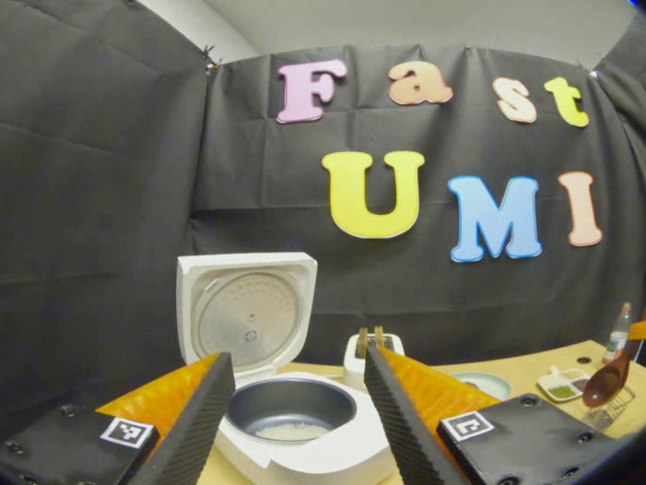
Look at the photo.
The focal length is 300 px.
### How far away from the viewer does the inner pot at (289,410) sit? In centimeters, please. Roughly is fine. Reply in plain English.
The distance from the camera to the inner pot at (289,410) is 53 centimeters.

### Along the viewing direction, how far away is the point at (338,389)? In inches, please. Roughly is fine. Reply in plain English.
Measured from the camera, the point at (338,389) is 19 inches away.

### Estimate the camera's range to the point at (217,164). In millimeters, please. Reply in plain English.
The depth of the point at (217,164) is 1089 millimeters.

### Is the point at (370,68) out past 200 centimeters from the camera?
No.

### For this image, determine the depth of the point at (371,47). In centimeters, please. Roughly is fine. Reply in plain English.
Looking through the camera, the point at (371,47) is about 101 centimeters away.

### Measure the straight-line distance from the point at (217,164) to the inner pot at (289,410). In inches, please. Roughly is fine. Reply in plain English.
As the crow flies, the point at (217,164) to the inner pot at (289,410) is 40 inches.

